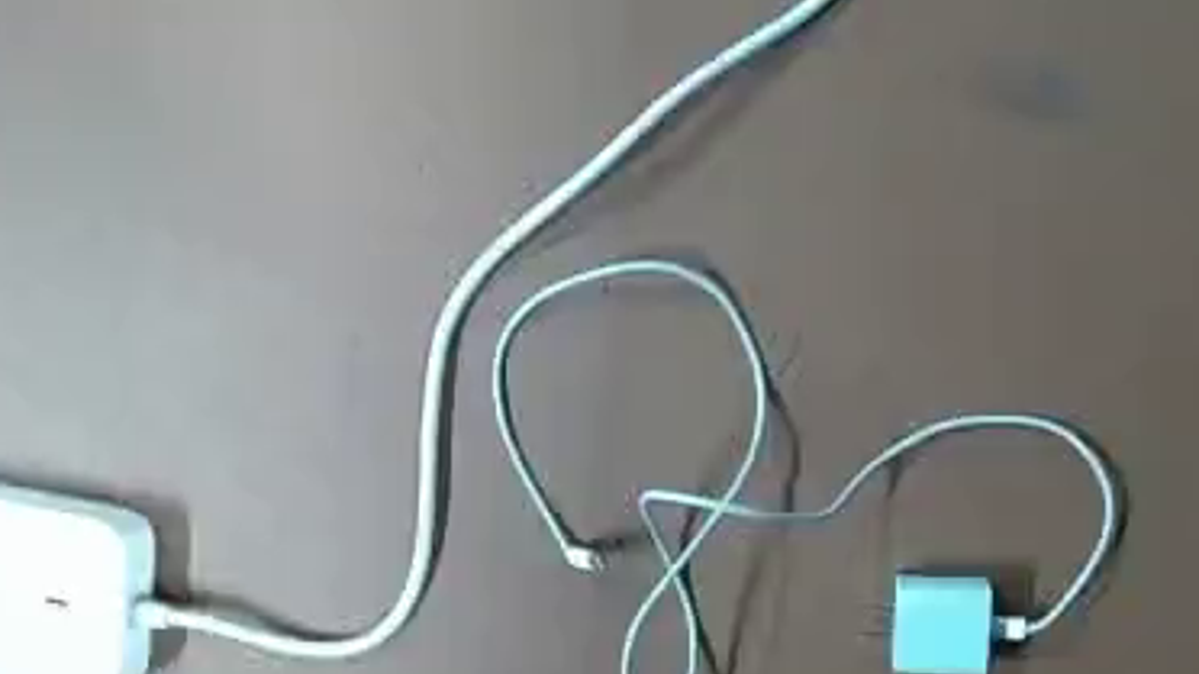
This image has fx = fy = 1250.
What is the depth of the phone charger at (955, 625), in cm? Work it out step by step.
Physical span ≈ 4.7 cm
Edge pixels: (891, 625), (997, 625)
Span in the image = 997 − 891 = 106 px
Distance = focal length × physical span ÷ span in the image = 1250 × 4.7 ÷ 106 = 55.4 cm
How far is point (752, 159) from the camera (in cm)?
53.3
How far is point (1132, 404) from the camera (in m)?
0.548
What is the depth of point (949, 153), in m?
0.528
